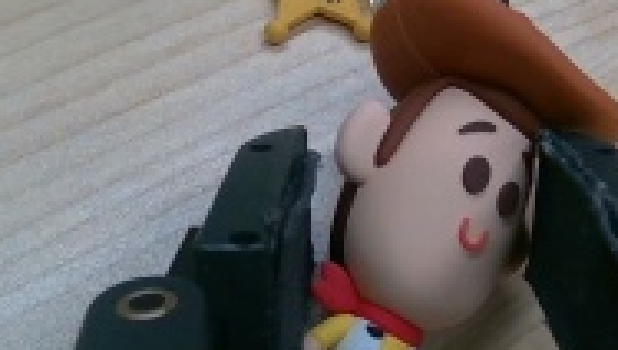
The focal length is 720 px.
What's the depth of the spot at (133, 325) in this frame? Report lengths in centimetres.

Somewhere near 6.5 centimetres.

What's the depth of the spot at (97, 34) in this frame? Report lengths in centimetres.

Somewhere near 12.9 centimetres.

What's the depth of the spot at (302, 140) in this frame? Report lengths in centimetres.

Somewhere near 9.2 centimetres.

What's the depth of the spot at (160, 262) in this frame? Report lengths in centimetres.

Somewhere near 10.9 centimetres.

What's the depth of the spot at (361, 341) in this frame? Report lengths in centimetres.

Somewhere near 8.3 centimetres.

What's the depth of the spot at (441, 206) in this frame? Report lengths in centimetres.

Somewhere near 8.5 centimetres.

